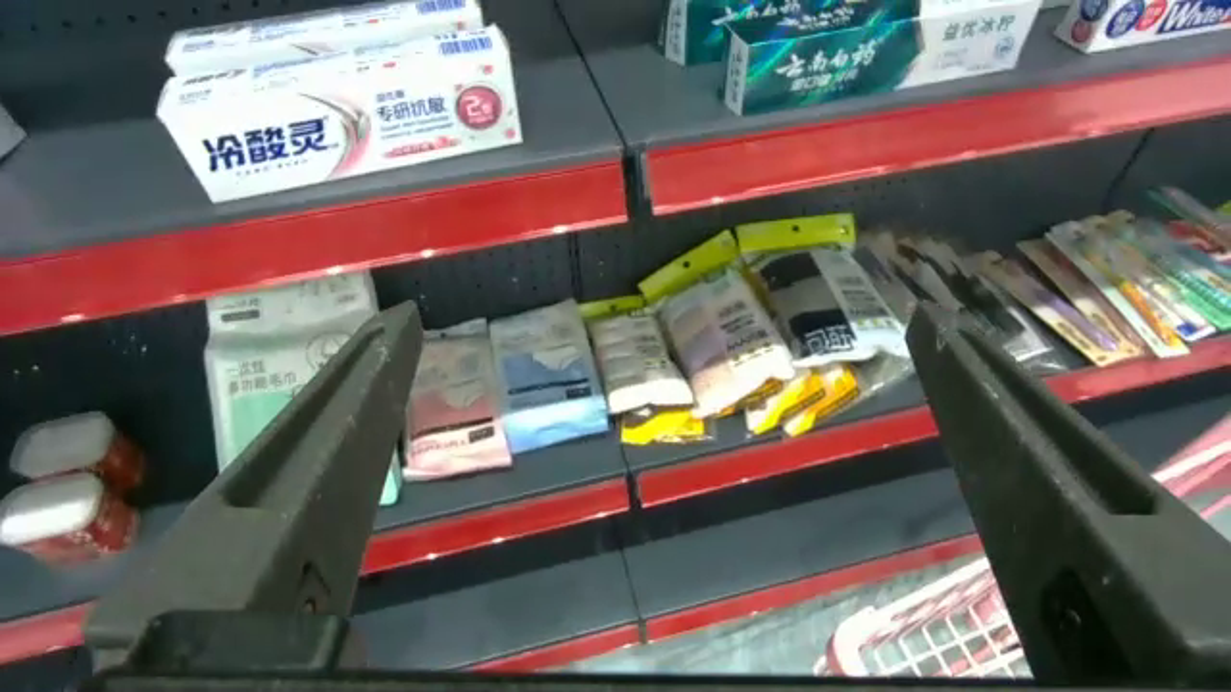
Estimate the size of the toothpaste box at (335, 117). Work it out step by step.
Physical size ≈ 18.3 cm
Edge pixels: (176, 142), (514, 89)
Size in the image = √((514 - 176)² + (142 - 89)²) = 342 px
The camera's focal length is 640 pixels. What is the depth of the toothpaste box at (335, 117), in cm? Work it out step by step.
Depth = focal length · physical size / size in the image = 640 · 18.3 / 342 = 34.2 cm
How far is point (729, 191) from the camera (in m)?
0.410
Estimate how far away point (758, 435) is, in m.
0.735
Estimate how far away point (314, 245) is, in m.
0.369
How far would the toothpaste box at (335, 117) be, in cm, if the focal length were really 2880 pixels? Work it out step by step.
Depth = focal length · physical size / size in the image = 2880 · 18.3 / 342 = 154.1 cm
